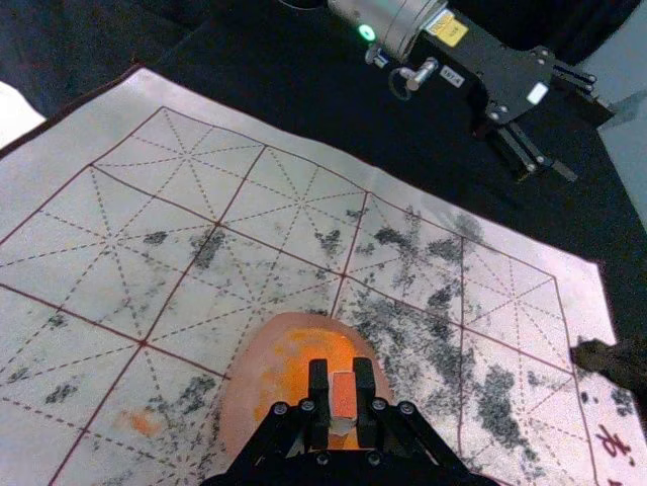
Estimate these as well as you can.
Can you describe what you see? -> My gripper holds a small orange and white block over a pinkish, orange-stained round item on a smudged white mat with a red grid, with another robot arm over dark cloth beyond it.
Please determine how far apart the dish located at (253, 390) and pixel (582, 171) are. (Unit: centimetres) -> 54
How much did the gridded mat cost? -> I can't tell its price from a photo.
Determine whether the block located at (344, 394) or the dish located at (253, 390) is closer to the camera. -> block
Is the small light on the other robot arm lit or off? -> The small light on the other arm is lit, glowing green.
